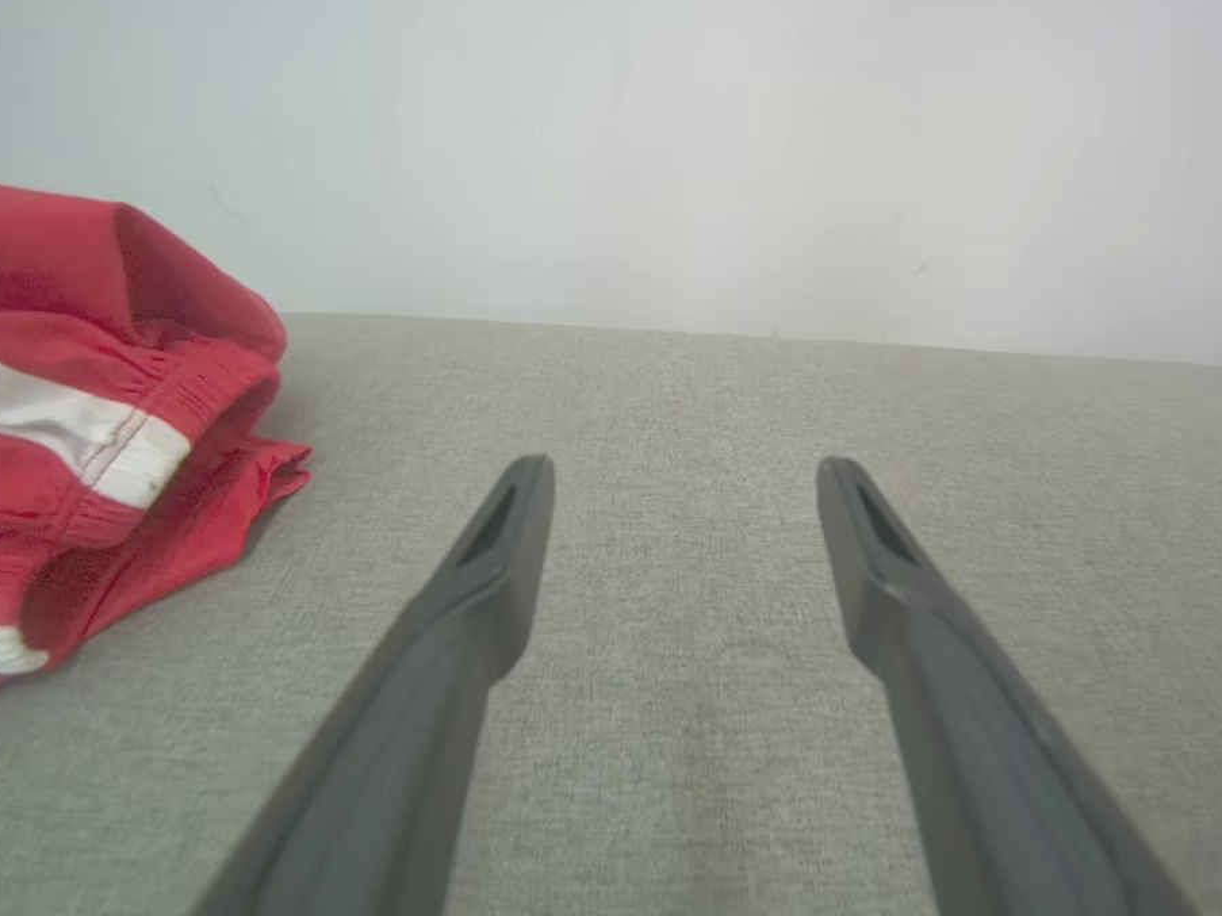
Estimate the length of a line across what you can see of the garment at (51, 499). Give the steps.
True size ≈ 12.9 cm
Edges: (51, 195), (51, 665)
Apparent size = 665 - 195 = 470 px
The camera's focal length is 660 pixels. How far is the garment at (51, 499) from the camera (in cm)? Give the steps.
Depth = focal length × true size / apparent size = 660 × 12.9 / 470 = 18.1 cm
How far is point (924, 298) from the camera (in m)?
0.58
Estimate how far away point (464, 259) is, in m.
0.55
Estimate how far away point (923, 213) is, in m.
0.54
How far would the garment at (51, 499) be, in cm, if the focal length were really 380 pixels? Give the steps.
Depth = focal length × true size / apparent size = 380 × 12.9 / 470 = 10.4 cm
